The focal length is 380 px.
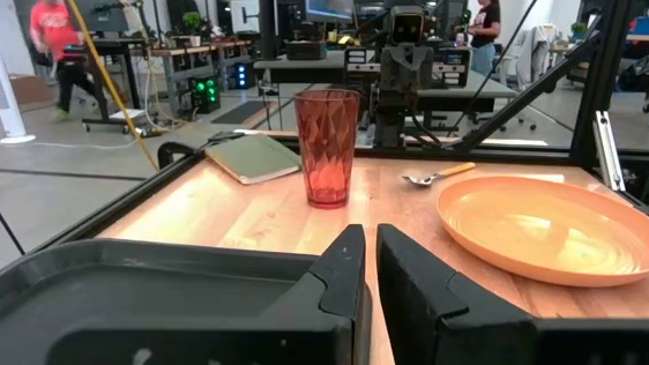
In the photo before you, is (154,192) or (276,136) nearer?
(154,192)

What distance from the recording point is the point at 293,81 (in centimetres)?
116.2

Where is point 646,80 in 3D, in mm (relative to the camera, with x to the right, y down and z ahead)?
(695, -221, 778)

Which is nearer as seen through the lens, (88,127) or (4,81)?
(4,81)

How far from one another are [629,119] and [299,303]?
15.699ft

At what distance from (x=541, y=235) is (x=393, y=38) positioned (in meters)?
0.34

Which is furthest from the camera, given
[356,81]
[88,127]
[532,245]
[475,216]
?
[88,127]

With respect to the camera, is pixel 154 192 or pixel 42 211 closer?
pixel 154 192

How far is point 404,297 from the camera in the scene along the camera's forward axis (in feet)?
0.25

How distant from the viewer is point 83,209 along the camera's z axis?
98.59 inches

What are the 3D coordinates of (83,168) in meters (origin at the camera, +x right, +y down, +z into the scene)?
(-2.060, -0.124, 3.224)

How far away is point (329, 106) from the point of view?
0.48 m

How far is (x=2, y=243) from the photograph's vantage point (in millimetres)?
2127

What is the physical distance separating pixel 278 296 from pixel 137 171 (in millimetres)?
3194

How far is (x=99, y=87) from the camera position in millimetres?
4313

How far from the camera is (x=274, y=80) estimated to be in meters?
1.18

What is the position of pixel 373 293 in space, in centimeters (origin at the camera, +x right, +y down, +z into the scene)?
(4.9, 11.0, 36.9)

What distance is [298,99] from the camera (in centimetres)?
49.4

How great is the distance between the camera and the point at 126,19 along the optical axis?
4251 millimetres

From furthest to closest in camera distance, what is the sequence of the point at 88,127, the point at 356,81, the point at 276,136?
1. the point at 88,127
2. the point at 276,136
3. the point at 356,81

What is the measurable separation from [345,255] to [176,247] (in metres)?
0.37

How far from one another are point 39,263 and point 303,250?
27.6cm

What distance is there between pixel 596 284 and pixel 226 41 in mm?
5507
